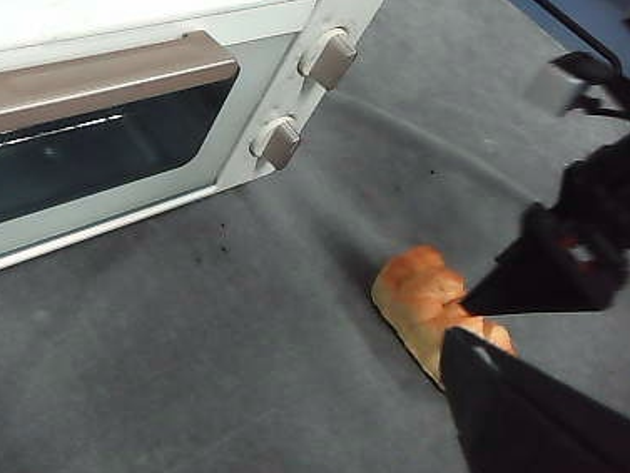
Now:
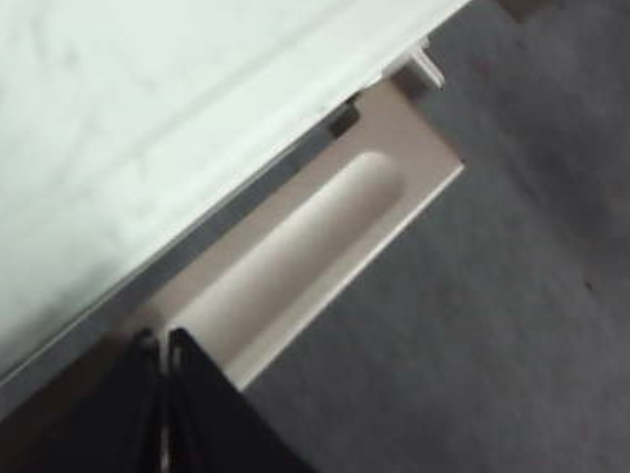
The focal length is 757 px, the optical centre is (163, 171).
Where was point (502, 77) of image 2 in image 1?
[374, 204]
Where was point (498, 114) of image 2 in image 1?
[369, 224]
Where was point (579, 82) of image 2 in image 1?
[433, 218]
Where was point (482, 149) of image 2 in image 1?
[353, 241]
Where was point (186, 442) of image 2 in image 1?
on the gripper
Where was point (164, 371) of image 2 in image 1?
on the gripper
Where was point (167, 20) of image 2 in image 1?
out of view
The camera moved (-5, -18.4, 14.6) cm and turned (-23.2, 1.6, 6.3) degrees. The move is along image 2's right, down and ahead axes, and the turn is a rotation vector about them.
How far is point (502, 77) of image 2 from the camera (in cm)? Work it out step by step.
Match in image 1: (374, 204)
Lens distortion: small
Without the rotation = (374, 204) rotated by (23.2, -1.6, -6.3) degrees = (351, -138)
Shift in y = -138 - 77 = -215 px
Pixels from centre = -138 - 171 = -309 px
Depth = (focal length * move down - pixels from centre * move ahead) / shift = (757 * (-18.4) - (-309) * 14.6) / (-215) = (-13928.8 - (-4511.4)) / (-215) = -9417.4 / (-215) = 43.8 cm
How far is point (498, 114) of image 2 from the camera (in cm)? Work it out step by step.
Match in image 1: (369, 224)
Lens distortion: small
Without the rotation = (369, 224) rotated by (23.2, -1.6, -6.3) degrees = (345, -115)
Shift in y = -115 - 114 = -229 px
Pixels from centre = -115 - 171 = -286 px
Depth = (focal length * move down - pixels from centre * move ahead) / shift = (757 * (-18.4) - (-286) * 14.6) / (-229) = (-13928.8 - (-4175.6)) / (-229) = -9753.2 / (-229) = 42.6 cm
